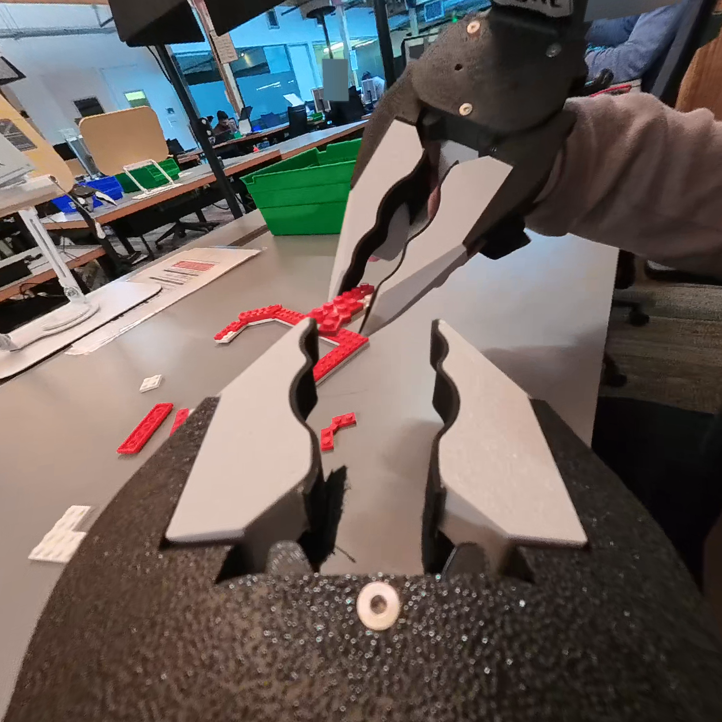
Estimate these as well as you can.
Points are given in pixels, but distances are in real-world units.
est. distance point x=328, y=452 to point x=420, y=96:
20.1 cm.
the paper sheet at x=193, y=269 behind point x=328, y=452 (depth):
36.8 cm.
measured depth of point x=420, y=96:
17.1 cm.
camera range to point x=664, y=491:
25.2 cm.
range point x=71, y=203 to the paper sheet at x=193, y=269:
187.1 cm.
